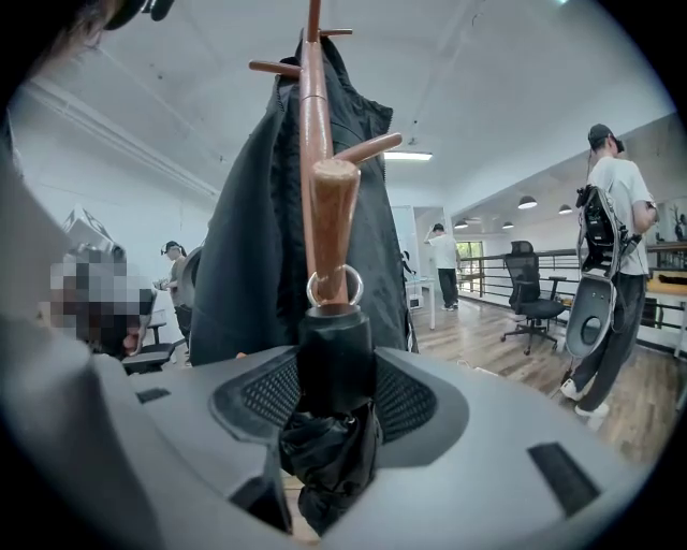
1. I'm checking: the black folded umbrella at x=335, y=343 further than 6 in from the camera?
No.
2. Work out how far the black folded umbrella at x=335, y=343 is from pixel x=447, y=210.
My estimate is 470.3 cm.
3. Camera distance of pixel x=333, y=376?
Around 8.3 cm.
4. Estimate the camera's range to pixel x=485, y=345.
I'd say 147.7 cm.
